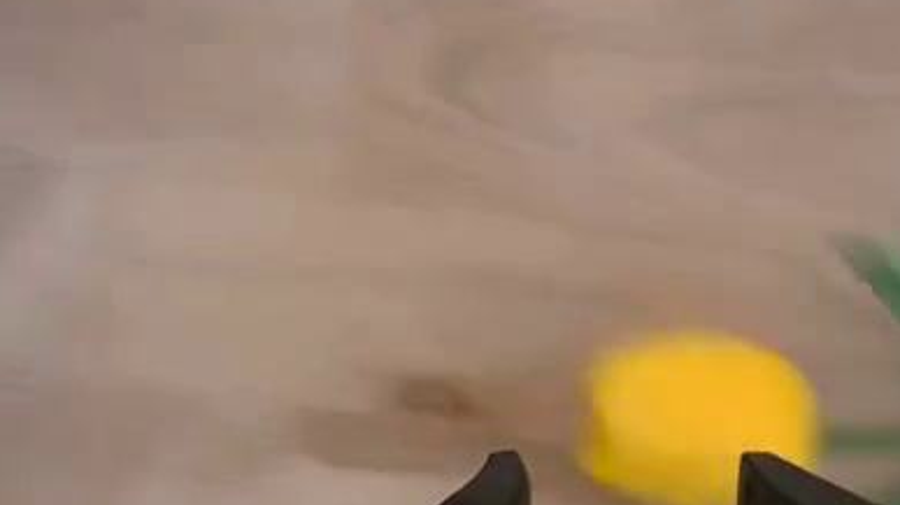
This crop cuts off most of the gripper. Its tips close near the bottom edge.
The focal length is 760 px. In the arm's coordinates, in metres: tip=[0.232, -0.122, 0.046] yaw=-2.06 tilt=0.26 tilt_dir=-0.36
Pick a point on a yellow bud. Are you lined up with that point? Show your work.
Yellow bud: pixel (698, 417)
Where the gripper would land: (623, 451)
Gap right in the image ≈ 0.014 m
Gap up in the image ≈ 0.006 m
Image right, in the arm's axes = (cos(yaw), sin(yaw)) = (cos(-2.06), sin(-2.06)) = (-0.470, -0.883)
Image up, in the arm's axes = (-sin(yaw), cos(yaw)) = (0.883, -0.470)
Move = gap right × image right + gap up × image up = 0.014 × (-0.470, -0.883) + 0.006 × (0.883, -0.470) = (-0.001, -0.015) m
New position = tip + move = (0.232, -0.122) + (-0.001, -0.015) = (0.231, -0.137) m
Distance to move = √((-0.001)² + (-0.015)²) = 0.015 m
Lined up (within 0.02 m)? 0.015 < 0.02, so yes
